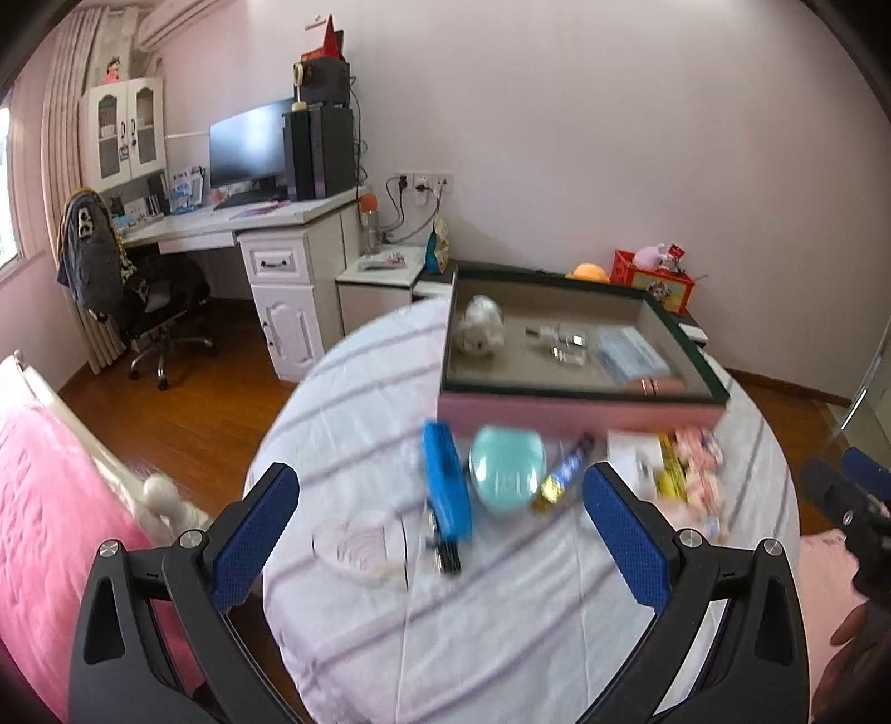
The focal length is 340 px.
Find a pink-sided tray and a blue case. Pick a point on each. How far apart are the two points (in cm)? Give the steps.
Pink-sided tray: pixel (578, 414), depth ≈ 25.9 cm
Blue case: pixel (445, 489), depth ≈ 21.2 cm
Difference in the image plane ≈ 11.6 cm
Depth difference = 25.9 − 21.2 = 4.7 cm
Total distance = √(difference in the image plane² + depth difference²) = √(11.6² + 4.7²) = 12.5 cm
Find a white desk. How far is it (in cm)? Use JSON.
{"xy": [266, 221], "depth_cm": 97.0}
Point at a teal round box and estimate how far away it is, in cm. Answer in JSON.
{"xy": [506, 469], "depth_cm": 22.0}
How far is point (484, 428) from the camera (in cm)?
27.5
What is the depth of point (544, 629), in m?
0.15
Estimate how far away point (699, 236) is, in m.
1.14
